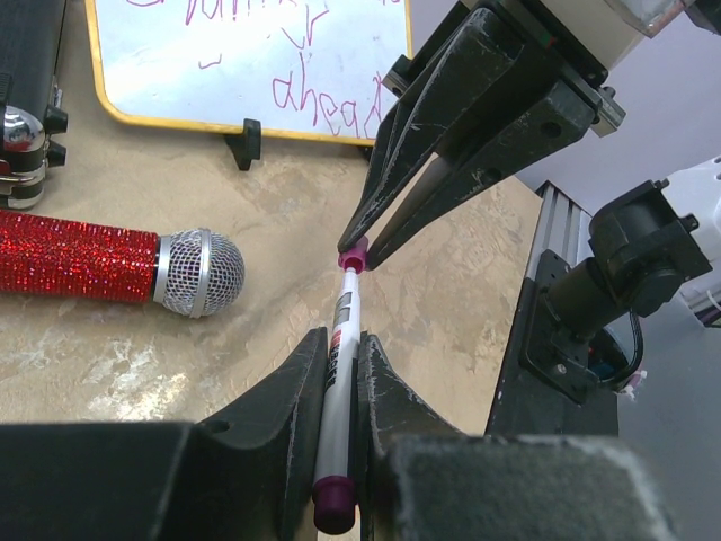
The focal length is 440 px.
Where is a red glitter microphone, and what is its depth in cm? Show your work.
Location: (188, 271)
Edge pixels: (117, 300), (123, 229)
Size in the image = √((123 - 117)² + (300 - 229)²) = 71 px
True size ≈ 3.7 cm
Depth = focal length · true size / size in the image = 440 · 3.7 / 71 = 22.9 cm
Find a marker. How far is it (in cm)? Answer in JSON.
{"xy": [334, 487], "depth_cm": 8.9}
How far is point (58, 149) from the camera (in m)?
0.253
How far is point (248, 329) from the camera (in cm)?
27.7
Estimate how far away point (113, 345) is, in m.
0.231
